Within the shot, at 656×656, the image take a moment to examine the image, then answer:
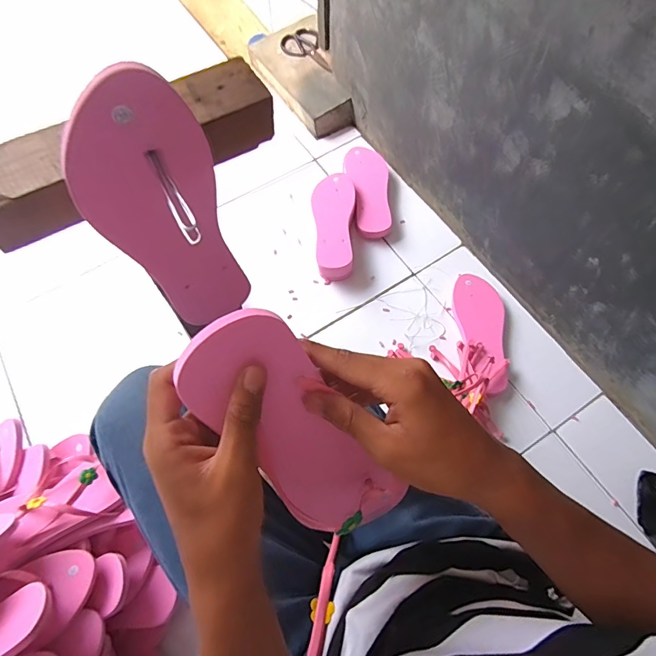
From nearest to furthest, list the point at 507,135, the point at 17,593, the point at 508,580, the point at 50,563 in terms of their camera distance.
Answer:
1. the point at 508,580
2. the point at 17,593
3. the point at 50,563
4. the point at 507,135

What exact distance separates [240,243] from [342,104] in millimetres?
429

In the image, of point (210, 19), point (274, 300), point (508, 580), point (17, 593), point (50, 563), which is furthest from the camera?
point (210, 19)

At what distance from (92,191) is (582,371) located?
0.83m

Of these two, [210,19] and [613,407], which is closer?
[613,407]

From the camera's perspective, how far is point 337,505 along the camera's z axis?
34.1 centimetres

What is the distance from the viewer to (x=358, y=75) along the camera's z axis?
96.1cm

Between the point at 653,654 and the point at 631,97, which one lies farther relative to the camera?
the point at 631,97

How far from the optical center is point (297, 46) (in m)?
1.09

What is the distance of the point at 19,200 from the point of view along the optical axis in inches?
10.92

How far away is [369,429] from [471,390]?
0.52m

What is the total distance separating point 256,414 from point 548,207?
644 millimetres

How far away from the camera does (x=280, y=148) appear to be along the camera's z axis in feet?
3.45

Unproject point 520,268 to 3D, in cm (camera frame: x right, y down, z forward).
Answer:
(36.7, -11.3, 81.0)

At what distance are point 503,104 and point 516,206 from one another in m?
0.17

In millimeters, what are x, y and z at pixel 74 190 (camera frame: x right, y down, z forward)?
(-161, -87, 275)

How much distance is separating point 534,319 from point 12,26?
5.970 feet

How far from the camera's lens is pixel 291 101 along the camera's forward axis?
107.7cm

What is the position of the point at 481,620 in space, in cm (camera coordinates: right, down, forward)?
(11.4, 21.7, 31.4)

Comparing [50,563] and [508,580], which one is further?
[50,563]

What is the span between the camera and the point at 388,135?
3.205ft

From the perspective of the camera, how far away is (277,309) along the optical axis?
0.86 meters

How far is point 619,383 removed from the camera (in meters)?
0.74
